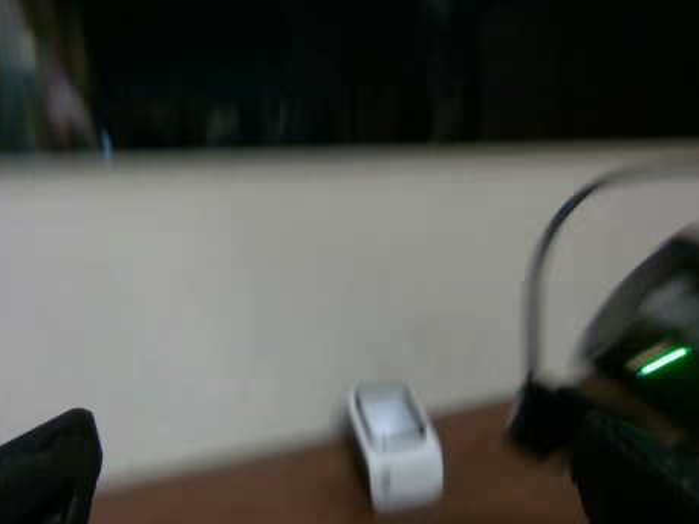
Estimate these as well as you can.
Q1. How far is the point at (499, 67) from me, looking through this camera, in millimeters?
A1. 709

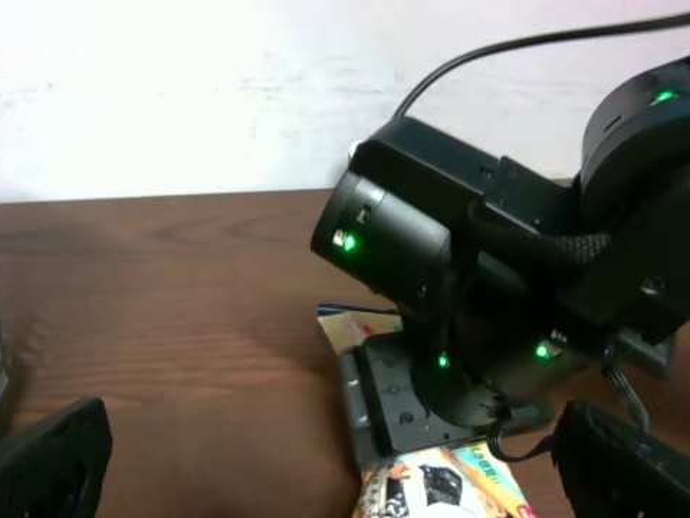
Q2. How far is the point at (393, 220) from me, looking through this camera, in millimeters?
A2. 176

